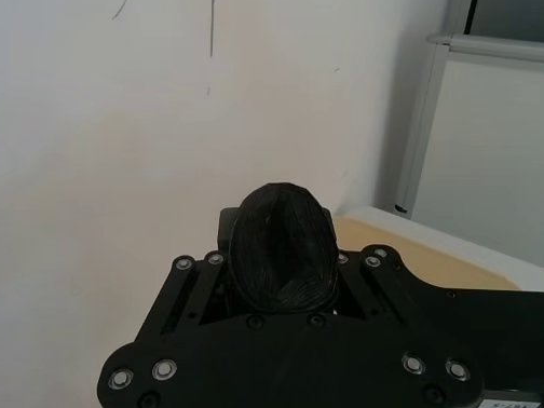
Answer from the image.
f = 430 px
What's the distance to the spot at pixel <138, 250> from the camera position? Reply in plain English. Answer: Seen from the camera, the spot at pixel <138, 250> lies at a depth of 31 centimetres.
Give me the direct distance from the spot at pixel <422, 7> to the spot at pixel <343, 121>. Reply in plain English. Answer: Taking depth into account, the spot at pixel <422, 7> and the spot at pixel <343, 121> are 26 centimetres apart.
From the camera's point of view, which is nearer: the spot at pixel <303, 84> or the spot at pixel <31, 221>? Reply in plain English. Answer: Comparing the spot at pixel <303, 84> with the spot at pixel <31, 221>, the nearer to the camera is the spot at pixel <31, 221>.
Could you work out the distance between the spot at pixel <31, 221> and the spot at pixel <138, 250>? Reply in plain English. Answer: Taking depth into account, the spot at pixel <31, 221> and the spot at pixel <138, 250> are 9 centimetres apart.
